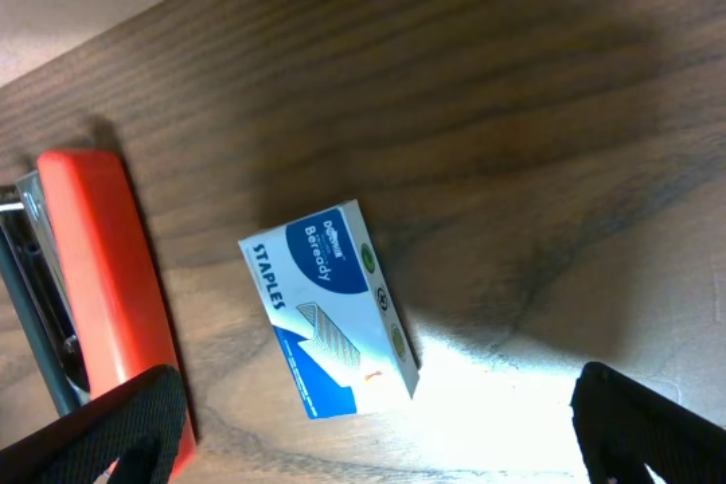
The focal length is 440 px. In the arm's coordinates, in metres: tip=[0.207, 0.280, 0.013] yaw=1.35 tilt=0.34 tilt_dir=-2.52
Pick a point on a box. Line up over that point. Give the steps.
Box: pixel (312, 261)
Spot straight below the gripper: (386, 375)
Gap right in the image ≈ -0.018 m
Gap up in the image ≈ 0.028 m
Image right, in the arm's axes = (cos(yaw), sin(yaw)) = (cos(1.35), sin(1.35)) = (0.219, 0.976)
Image up, in the arm's axes = (-sin(yaw), cos(yaw)) = (-0.976, 0.219)
Move = gap right * image right + gap up * image up = -0.018 * (0.219, 0.976) + 0.028 * (-0.976, 0.219) = (-0.031, -0.011) m
New position = tip + move = (0.207, 0.280) + (-0.031, -0.011) = (0.176, 0.269) m
Length of the move = sqrt((-0.031)^2 + (-0.011)^2) = 0.033 m
Lined up to begin with (within 0.02 m)? 0.033 >= 0.02, so no
